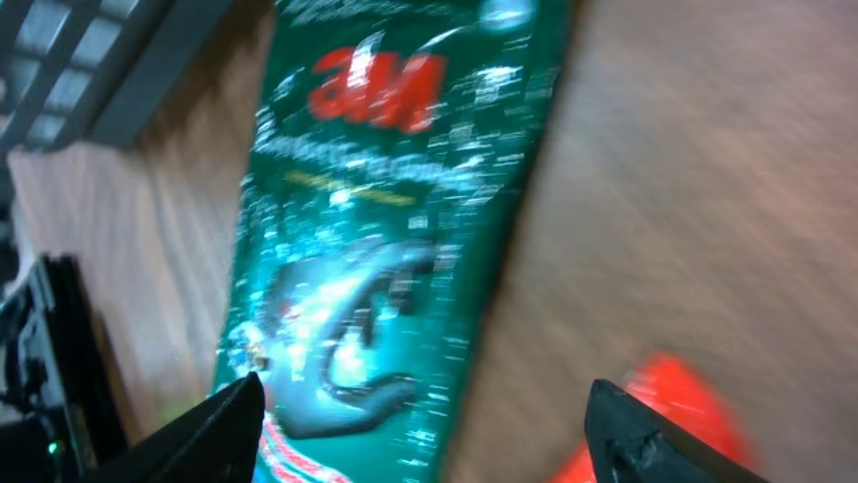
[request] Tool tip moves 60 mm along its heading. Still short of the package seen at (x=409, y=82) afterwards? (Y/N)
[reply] Y.
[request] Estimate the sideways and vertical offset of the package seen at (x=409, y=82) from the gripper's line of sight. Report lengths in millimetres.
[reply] 7 mm left and 56 mm up.
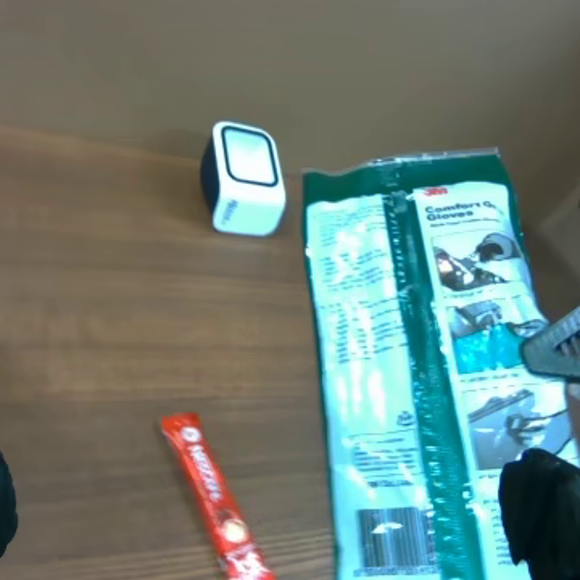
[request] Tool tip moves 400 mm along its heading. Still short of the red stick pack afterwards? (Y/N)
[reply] N.
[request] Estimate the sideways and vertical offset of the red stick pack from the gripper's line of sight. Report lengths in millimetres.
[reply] 29 mm left and 253 mm down.
